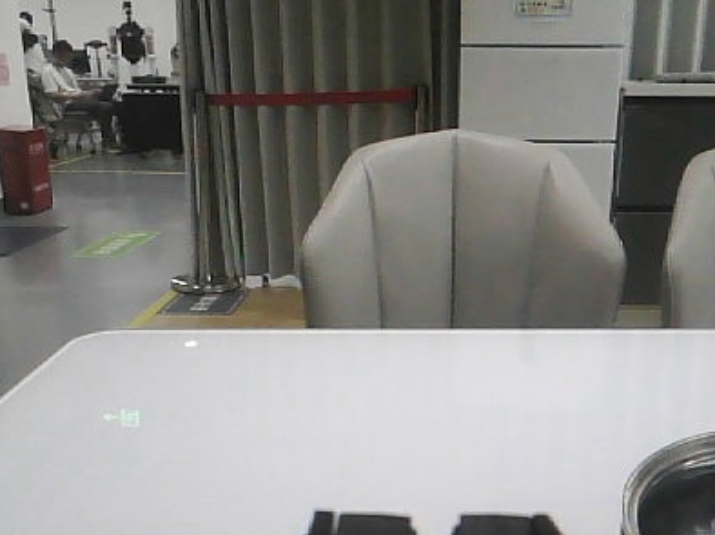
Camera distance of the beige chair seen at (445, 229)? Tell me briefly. The camera is separated from the beige chair seen at (445, 229) by 139 centimetres.
